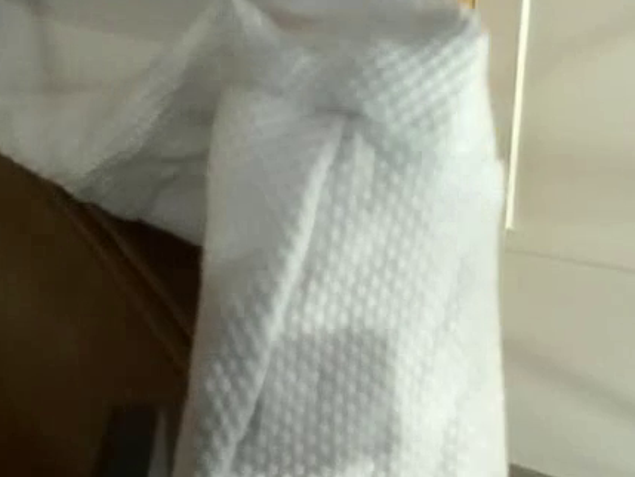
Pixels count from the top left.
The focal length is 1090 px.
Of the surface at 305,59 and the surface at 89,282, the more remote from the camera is the surface at 89,282.
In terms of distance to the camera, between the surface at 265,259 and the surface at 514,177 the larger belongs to the surface at 514,177.
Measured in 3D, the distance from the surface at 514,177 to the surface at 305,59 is 1538 mm.
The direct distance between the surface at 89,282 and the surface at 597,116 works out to 1401 mm.
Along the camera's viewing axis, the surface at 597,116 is 1588 mm out.
